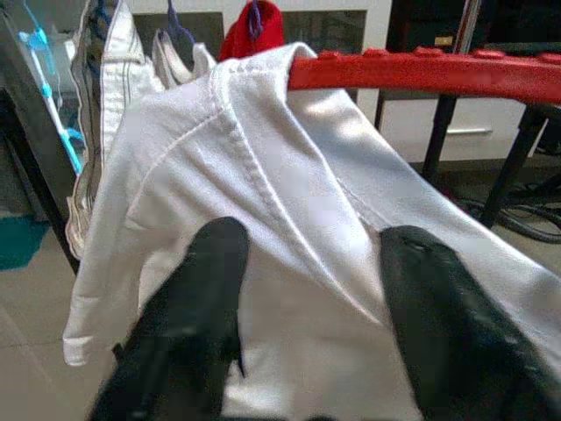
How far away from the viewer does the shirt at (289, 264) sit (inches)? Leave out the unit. 4
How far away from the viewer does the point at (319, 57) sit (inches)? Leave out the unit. 4
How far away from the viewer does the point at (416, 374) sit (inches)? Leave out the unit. 3
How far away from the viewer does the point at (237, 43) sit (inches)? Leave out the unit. 21
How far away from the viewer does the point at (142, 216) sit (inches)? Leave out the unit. 5
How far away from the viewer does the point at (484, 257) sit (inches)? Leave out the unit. 4
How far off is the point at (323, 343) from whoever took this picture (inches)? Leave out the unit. 4
